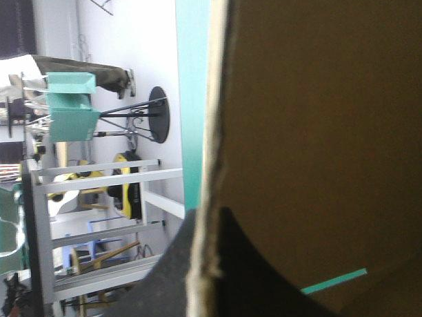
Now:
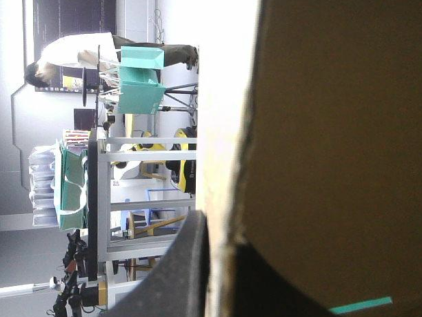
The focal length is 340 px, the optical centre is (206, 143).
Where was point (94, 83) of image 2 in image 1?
[20, 112]
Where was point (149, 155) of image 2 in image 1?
[89, 182]
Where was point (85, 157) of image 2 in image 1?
[18, 191]
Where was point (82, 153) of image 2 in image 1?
[14, 188]
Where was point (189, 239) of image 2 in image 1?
on the gripper
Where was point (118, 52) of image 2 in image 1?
[44, 79]
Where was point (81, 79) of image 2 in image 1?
[5, 109]
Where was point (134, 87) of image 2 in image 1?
[65, 113]
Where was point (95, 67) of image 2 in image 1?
[20, 95]
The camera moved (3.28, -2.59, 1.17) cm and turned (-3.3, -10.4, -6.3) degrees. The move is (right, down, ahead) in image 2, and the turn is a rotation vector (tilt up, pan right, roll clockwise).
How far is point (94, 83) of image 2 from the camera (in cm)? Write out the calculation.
In image 1: (20, 112)
Lens distortion: small
With the camera's turn undone = (20, 112) rotated by (3.3, 10.4, 6.3) degrees = (98, 80)
Disparity in x = 98 - 94 = 4 px, too small to triangulate
Depth ≈ 300.3 cm
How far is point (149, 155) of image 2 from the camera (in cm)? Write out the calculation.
In image 1: (89, 182)
Lens distortion: small
With the camera's turn undone = (89, 182) rotated by (3.3, 10.4, 6.3) degrees = (153, 152)
Disparity in x = 153 - 149 = 4 px, too small to triangulate
Depth ≈ 210.9 cm
